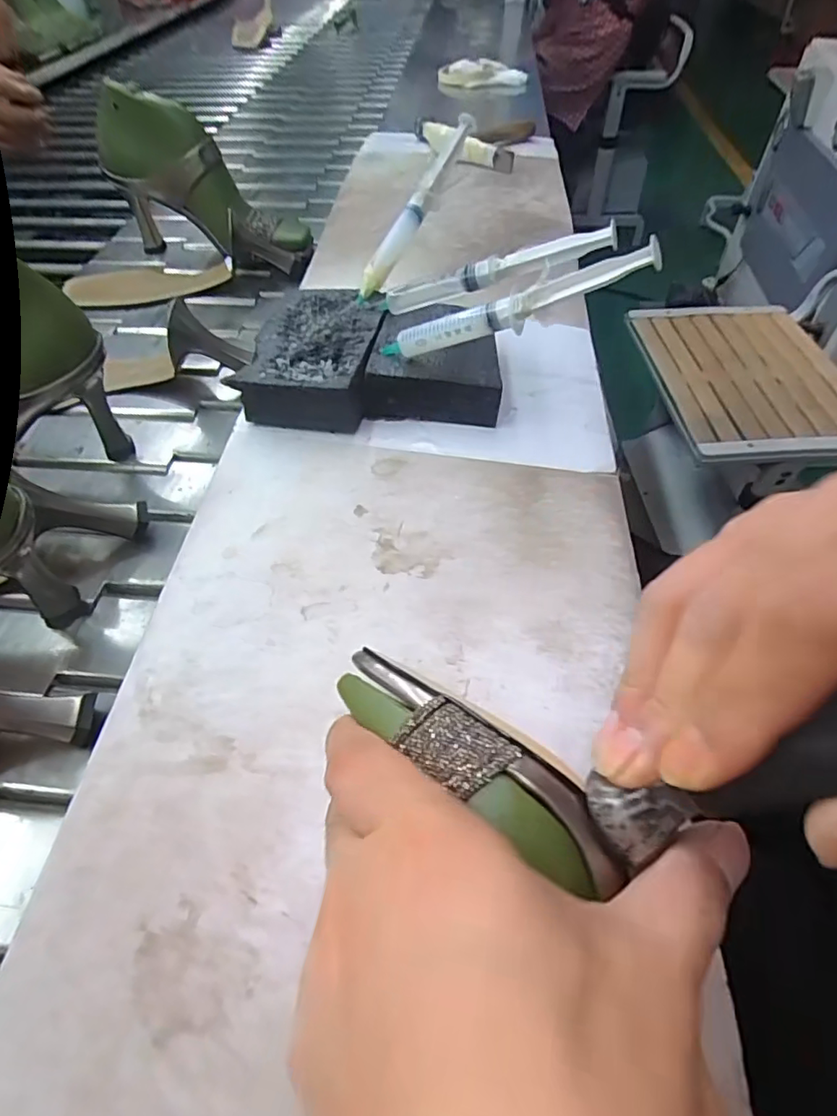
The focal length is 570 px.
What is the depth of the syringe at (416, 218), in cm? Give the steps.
Endpoints: (473, 122), (360, 298)
Real size ≈ 15.7 cm
Apparent size = √((473 − 360)² + (298 − 122)²) = 209 px
Distance = focal length × real size ÷ apparent size = 570 × 15.7 ÷ 209 = 42.8 cm
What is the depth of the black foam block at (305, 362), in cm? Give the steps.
Endpoints: (226, 381), (363, 380)
Real size ≈ 9.6 cm
Apparent size = √((363 − 226)² + (381 − 380)²) = 137 px
Distance = focal length × real size ÷ apparent size = 570 × 9.6 ÷ 137 = 39.9 cm
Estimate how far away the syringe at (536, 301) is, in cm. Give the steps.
Endpoints: (386, 356), (661, 252)
Real size ≈ 16.8 cm
Apparent size = √((661 − 386)² + (356 − 252)²) = 294 px
Distance = focal length × real size ÷ apparent size = 570 × 16.8 ÷ 294 = 32.6 cm
